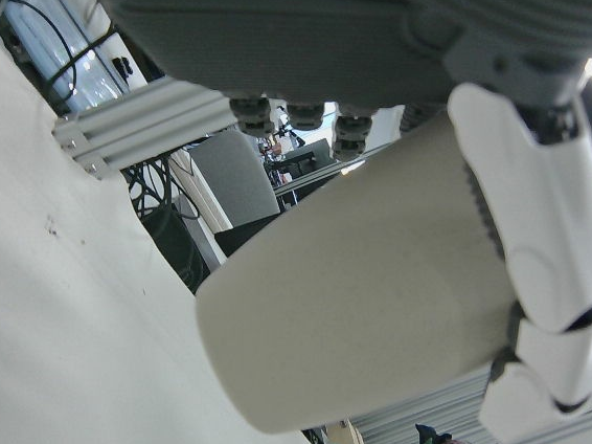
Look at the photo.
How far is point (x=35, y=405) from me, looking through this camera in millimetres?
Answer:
Roughly 311 millimeters from the viewpoint.
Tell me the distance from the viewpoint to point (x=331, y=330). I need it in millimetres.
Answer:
Point (x=331, y=330) sits about 113 millimeters away.
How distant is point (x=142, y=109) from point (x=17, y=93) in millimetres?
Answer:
I'd say 107 millimeters.
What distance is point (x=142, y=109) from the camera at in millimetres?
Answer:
Around 467 millimeters.
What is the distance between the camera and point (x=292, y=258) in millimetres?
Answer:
The depth is 115 millimeters.
